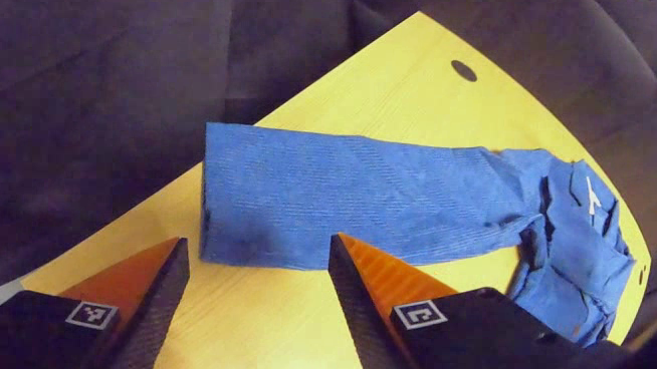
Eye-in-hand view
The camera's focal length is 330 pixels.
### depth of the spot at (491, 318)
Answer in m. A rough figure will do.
Roughly 0.08 m.

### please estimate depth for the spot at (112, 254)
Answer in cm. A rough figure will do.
Roughly 18 cm.

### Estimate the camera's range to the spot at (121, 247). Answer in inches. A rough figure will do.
Roughly 7 in.

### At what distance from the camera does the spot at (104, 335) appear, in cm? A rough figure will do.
Roughly 6 cm.

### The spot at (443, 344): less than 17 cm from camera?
Yes.

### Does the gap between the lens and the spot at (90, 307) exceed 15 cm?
No.

